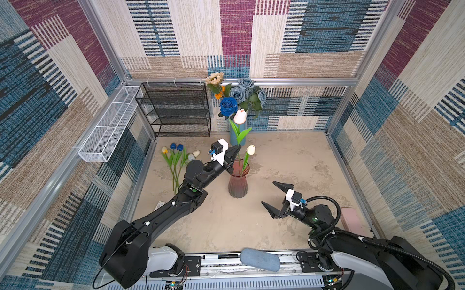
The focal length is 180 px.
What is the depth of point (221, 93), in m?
0.947
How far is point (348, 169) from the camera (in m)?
1.095
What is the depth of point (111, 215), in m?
0.837
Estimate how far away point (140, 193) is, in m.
0.968
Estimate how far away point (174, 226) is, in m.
0.851
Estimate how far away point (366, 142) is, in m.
0.944
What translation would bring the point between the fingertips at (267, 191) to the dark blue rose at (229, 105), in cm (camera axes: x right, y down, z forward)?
-15.3, -33.8, -1.0
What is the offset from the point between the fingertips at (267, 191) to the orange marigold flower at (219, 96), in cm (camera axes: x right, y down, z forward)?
-21.2, -44.6, 23.2
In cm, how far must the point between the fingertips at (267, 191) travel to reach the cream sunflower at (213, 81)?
56.1
